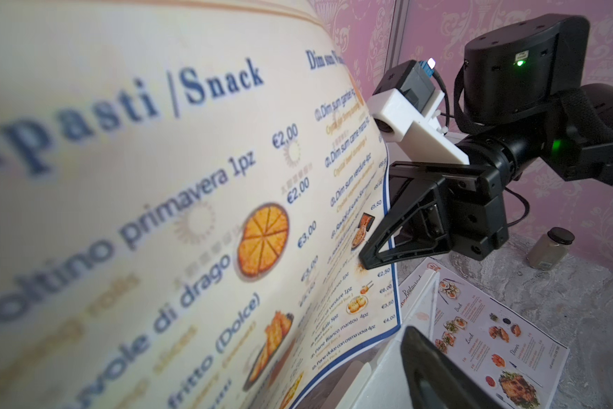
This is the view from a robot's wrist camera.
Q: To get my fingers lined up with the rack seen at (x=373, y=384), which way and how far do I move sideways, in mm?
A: Just about 66 mm to the right.
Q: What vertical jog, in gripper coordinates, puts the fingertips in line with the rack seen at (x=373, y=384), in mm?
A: It's 139 mm down.
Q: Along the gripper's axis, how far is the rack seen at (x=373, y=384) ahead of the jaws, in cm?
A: Something like 5.7 cm.
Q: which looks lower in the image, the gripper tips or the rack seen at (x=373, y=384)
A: In the image, the rack seen at (x=373, y=384) appears lower than the gripper tips.
